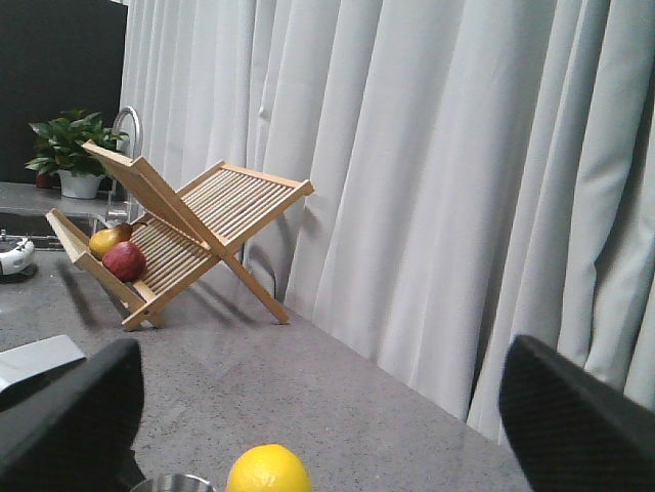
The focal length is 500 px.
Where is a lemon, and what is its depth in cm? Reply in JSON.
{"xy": [267, 468], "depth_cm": 37.7}
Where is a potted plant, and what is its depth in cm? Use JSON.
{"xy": [67, 158], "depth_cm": 191.6}
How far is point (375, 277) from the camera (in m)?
0.843
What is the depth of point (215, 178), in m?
1.179
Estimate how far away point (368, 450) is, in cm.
57.4
